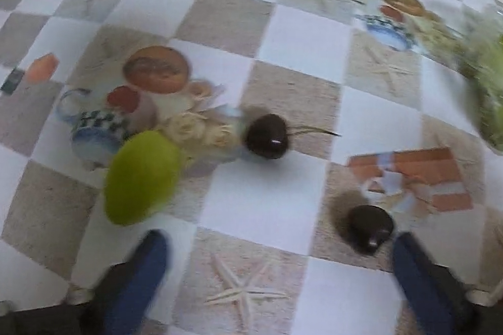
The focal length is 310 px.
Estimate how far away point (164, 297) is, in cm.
15.1
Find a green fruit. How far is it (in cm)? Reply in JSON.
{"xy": [143, 173], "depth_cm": 14.4}
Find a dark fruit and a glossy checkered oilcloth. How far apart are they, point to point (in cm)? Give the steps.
Dark fruit: pixel (266, 134), depth ≈ 17.7 cm
Glossy checkered oilcloth: pixel (101, 11), depth ≈ 21.9 cm
Gap across the image ≈ 18.3 cm
Depth gap = 21.9 − 17.7 = 4.2 cm
Straight-line distance = √(gap across the image² + depth gap²) = √(18.3² + 4.2²) = 18.8 cm
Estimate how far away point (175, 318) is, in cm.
14.7
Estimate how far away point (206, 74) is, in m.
0.21
